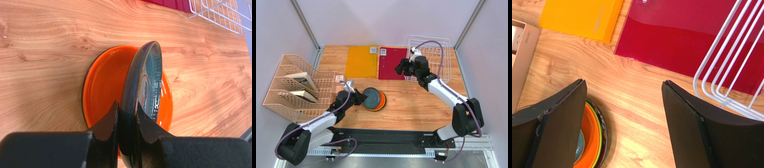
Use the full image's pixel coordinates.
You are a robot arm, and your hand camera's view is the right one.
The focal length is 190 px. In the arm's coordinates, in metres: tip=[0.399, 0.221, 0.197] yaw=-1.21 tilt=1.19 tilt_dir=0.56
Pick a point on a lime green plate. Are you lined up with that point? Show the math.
Lime green plate: at (600, 136)
Going straight down, the gripper lands at: (671, 99)
Offset right in the image ≈ -0.120 m
Offset up in the image ≈ -0.062 m
Image right, in the arm's axes = (cos(yaw), sin(yaw)) = (cos(-1.21), sin(-1.21)) = (0.353, -0.936)
Image up, in the arm's axes = (-sin(yaw), cos(yaw)) = (0.936, 0.353)
Move = offset right × image right + offset up × image up = -0.120 × (0.353, -0.936) + (-0.062) × (0.936, 0.353) = (-0.100, 0.090) m
New position = tip + move = (0.399, 0.221) + (-0.100, 0.090) = (0.299, 0.311) m
Length of the move = √((-0.100)² + 0.090²) = 0.135 m
Lined up (within 0.02 m)? 0.135 ≥ 0.02, so no
